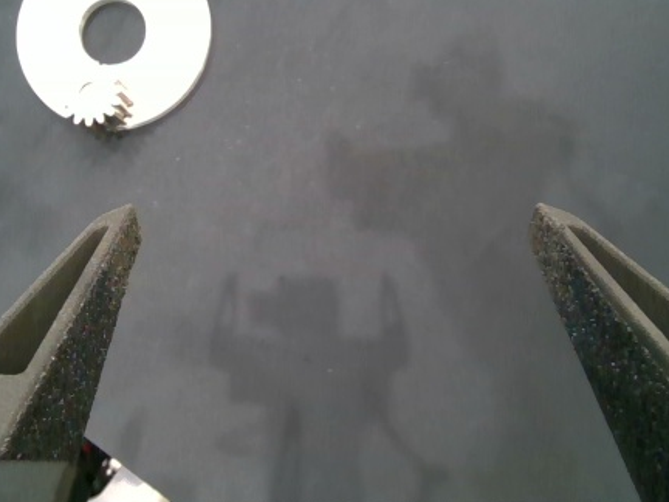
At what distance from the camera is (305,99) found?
1.154 ft

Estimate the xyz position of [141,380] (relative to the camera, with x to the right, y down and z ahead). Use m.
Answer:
(-0.135, 0.090, 0.341)

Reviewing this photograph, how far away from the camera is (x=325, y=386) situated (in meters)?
0.347

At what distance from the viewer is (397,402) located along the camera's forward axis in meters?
0.350

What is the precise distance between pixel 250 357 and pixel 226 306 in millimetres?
39

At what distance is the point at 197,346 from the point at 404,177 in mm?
186

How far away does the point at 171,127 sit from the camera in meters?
0.346

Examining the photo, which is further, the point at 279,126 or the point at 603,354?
the point at 279,126

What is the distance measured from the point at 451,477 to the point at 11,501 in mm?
339

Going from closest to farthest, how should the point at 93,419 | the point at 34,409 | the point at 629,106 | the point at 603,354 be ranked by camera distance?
1. the point at 34,409
2. the point at 603,354
3. the point at 93,419
4. the point at 629,106

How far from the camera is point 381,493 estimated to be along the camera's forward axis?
34.7 centimetres

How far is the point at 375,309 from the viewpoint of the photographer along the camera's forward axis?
351mm

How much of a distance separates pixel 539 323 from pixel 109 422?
0.999 ft

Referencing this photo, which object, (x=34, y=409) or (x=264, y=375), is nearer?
(x=34, y=409)

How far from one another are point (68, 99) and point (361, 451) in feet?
1.038

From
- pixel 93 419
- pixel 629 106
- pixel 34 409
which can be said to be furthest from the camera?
pixel 629 106

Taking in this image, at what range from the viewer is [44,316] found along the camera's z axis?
8.8 centimetres

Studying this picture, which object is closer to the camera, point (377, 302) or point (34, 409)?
point (34, 409)

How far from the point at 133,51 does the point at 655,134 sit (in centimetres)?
36.9

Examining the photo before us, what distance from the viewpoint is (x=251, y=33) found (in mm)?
351

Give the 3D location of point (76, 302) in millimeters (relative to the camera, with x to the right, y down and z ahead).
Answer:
(-47, 10, 88)

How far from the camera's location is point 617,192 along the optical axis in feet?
1.184

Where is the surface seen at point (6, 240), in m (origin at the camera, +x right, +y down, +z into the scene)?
(-0.235, -0.007, 0.338)
